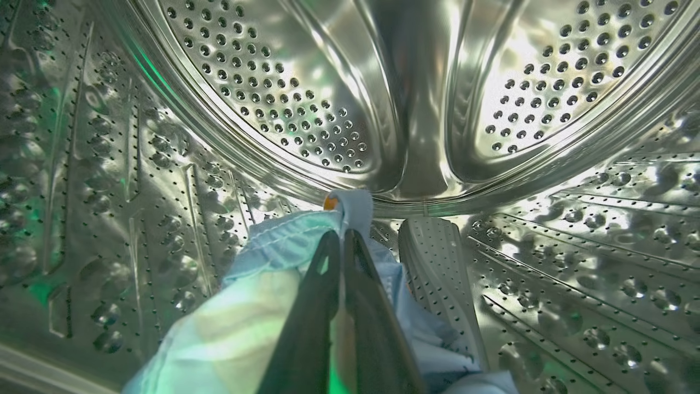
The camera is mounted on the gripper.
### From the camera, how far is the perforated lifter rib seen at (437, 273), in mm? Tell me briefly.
I'd say 220 millimetres.

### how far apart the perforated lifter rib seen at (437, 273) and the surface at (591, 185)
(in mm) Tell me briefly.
About 165 millimetres, straight-line.

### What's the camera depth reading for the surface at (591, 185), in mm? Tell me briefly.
About 235 millimetres.

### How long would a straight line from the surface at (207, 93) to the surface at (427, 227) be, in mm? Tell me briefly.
roughly 274 millimetres

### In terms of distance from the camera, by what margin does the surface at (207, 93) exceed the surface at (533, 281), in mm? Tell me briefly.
Looks like 72 millimetres.

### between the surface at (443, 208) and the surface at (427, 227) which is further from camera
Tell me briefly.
The farther one is the surface at (443, 208).

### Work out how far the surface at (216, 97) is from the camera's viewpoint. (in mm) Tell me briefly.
That's 294 millimetres.

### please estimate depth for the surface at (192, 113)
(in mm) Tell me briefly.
Its depth is about 289 millimetres.

